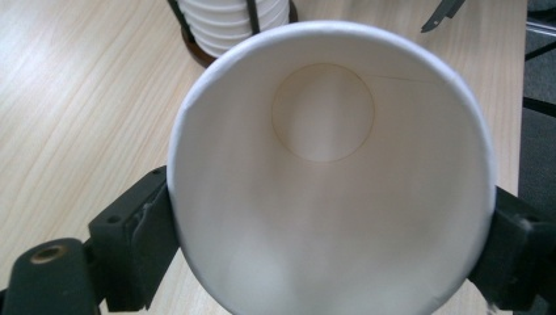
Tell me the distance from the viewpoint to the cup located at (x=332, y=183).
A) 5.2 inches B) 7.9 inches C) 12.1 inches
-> A
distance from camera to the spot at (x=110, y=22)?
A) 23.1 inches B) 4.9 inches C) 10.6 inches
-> C
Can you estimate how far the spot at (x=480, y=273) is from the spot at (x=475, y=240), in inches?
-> 0.4 inches
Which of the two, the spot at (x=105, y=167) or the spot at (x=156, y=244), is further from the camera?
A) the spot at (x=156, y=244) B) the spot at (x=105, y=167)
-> B
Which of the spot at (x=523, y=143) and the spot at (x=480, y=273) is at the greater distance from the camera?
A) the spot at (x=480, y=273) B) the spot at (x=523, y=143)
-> B
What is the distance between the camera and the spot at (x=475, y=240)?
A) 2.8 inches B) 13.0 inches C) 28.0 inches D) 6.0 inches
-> A
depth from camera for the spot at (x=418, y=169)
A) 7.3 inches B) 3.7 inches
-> B
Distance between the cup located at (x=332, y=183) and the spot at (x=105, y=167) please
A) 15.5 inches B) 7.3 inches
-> B
